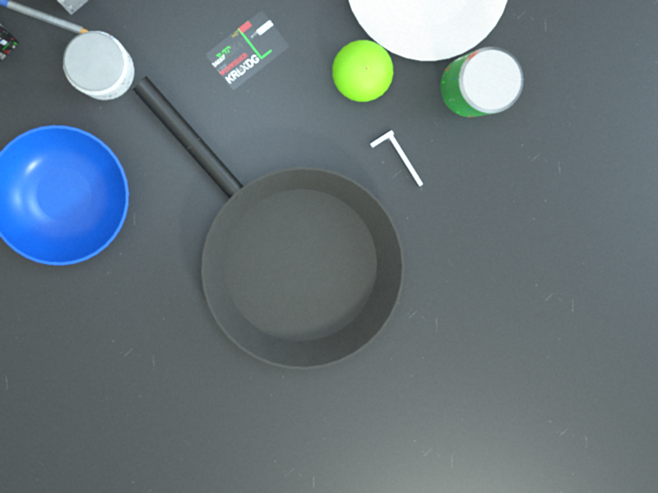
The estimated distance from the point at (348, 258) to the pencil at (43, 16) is 46 cm.
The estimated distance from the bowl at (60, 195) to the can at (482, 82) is 51 cm.
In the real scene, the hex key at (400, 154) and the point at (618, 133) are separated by 28 cm, point to point.
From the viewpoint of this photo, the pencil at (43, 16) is 124 cm away.
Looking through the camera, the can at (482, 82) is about 120 cm away.
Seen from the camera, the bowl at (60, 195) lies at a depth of 127 cm.
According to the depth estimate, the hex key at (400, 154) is 130 cm from the camera.
